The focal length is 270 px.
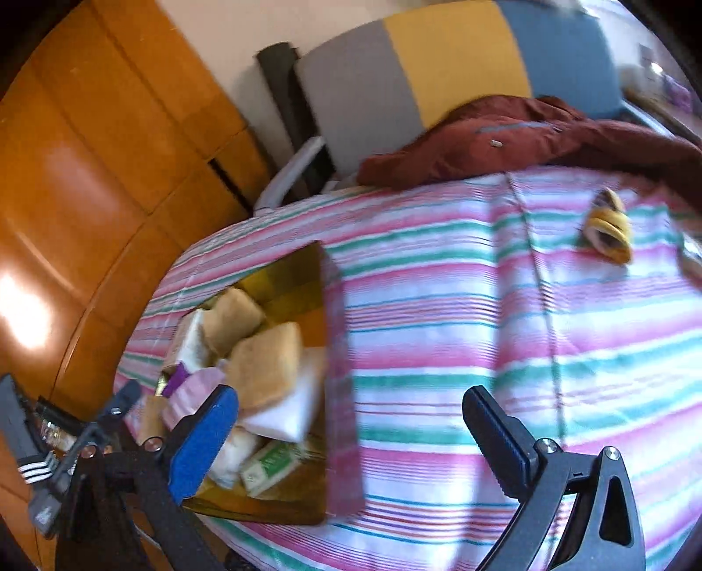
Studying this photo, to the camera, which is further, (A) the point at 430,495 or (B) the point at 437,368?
(B) the point at 437,368

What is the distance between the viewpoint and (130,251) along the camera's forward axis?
2.246 feet

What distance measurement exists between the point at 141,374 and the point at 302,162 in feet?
2.49

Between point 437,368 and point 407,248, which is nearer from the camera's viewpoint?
point 437,368

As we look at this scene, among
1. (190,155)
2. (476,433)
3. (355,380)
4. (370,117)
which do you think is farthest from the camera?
(190,155)

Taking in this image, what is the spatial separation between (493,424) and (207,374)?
10.02 inches

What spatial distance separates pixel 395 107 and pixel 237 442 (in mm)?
931

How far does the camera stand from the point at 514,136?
258 mm

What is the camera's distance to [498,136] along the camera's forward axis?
0.26 m

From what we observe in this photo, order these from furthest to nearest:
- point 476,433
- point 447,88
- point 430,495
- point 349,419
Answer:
point 447,88, point 349,419, point 430,495, point 476,433

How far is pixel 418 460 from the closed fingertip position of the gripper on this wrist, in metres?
0.10

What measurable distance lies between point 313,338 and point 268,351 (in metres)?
0.09

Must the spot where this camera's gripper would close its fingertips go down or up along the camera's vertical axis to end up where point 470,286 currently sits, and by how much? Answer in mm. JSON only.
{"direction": "up", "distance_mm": 57}

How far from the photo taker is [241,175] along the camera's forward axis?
43.22 inches

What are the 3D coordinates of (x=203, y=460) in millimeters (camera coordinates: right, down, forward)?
(-53, 55, 76)

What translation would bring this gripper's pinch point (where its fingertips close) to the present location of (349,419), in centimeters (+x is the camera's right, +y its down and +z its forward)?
(-0.1, 4.8, 6.4)

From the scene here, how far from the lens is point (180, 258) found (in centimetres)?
70.8

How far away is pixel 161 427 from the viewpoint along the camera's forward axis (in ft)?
0.77

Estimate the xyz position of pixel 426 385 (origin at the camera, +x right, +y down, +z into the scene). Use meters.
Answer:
(0.061, 0.061, 0.201)

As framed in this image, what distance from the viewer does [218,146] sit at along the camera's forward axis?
3.180 ft

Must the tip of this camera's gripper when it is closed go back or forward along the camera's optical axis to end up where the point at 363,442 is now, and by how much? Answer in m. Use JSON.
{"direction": "forward", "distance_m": 0.066}

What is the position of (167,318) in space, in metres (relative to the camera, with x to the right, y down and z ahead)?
(-0.410, 0.024, 0.508)

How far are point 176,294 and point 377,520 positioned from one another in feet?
2.07

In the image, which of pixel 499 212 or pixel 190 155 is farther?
pixel 190 155

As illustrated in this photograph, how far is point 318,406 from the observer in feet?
0.63

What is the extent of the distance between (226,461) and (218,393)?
0.15 metres

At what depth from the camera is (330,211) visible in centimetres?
42.3
